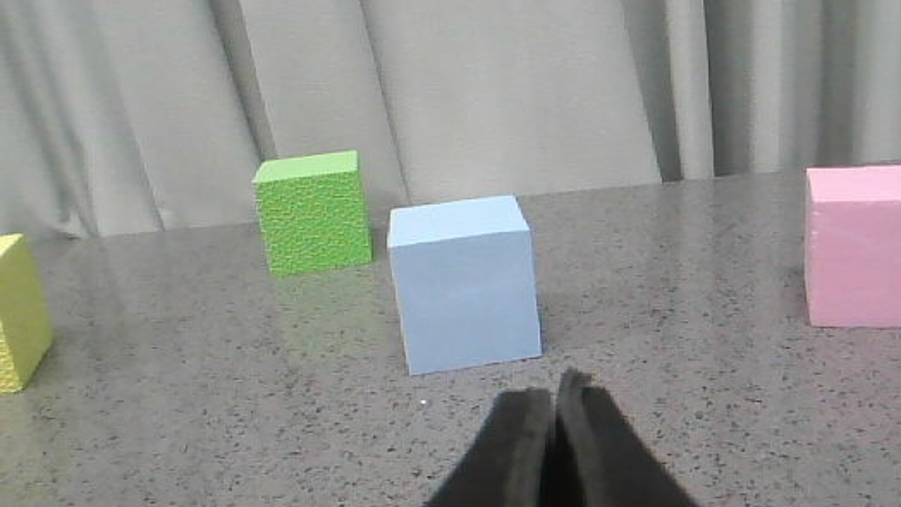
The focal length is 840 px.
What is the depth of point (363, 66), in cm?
60.9
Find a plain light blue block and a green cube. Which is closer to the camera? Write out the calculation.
Plain light blue block: at (459, 253), depth ~ 35.7 cm
Green cube: at (312, 205), depth ~ 50.5 cm
Comparison: 35.7 < 50.5
Closer to the camera: plain light blue block
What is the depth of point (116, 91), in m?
0.607
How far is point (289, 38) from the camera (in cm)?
59.7
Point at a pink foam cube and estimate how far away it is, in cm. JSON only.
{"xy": [888, 227], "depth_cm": 36.1}
